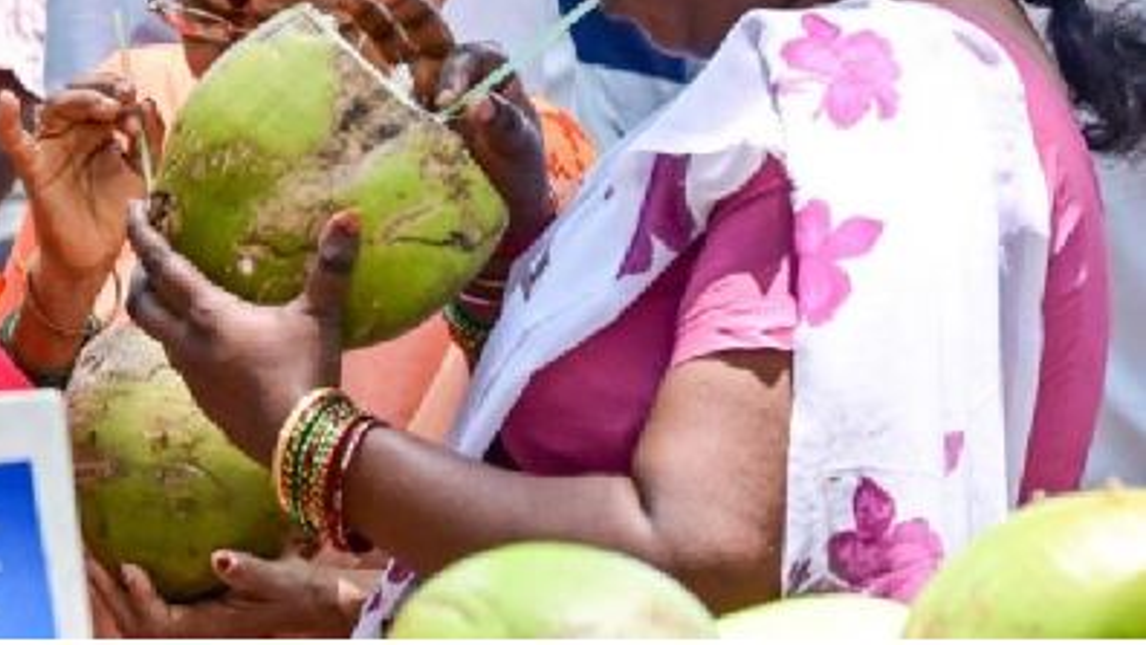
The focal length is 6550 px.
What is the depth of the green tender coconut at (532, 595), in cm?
361.0
